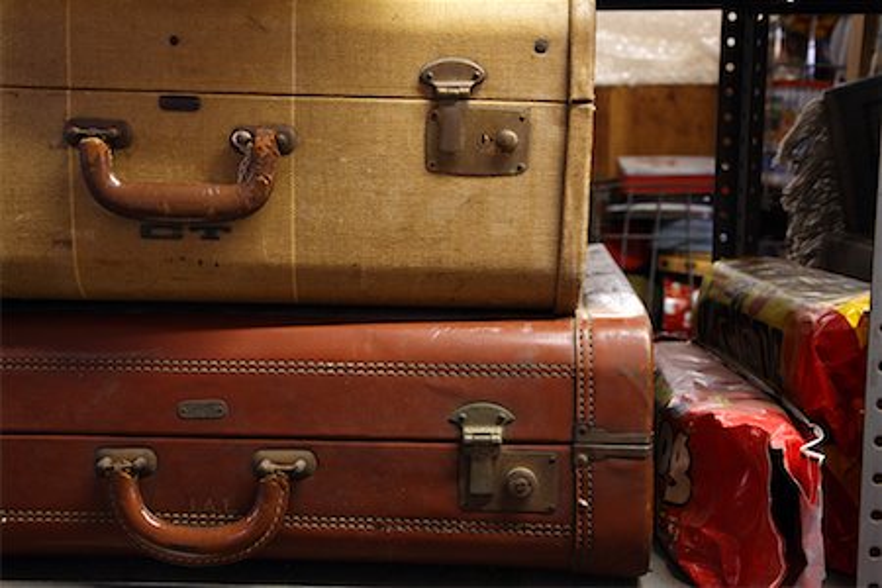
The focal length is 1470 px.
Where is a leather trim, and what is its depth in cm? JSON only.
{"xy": [583, 428], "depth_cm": 94.6}
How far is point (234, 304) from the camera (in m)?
1.00
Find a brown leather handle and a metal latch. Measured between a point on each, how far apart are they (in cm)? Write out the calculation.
Brown leather handle: at (195, 536), depth ≈ 93.9 cm
Metal latch: at (471, 126), depth ≈ 94.1 cm
Offset across the image ≈ 31.7 cm
Depth offset = 94.1 - 93.9 = 0.2 cm
Distance = √(offset across the image² + depth offset²) = √(31.7² + 0.2²) = 31.7 cm
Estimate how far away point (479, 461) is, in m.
0.95
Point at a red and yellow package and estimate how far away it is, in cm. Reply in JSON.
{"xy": [802, 361], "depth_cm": 99.8}
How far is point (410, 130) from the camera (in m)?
0.94
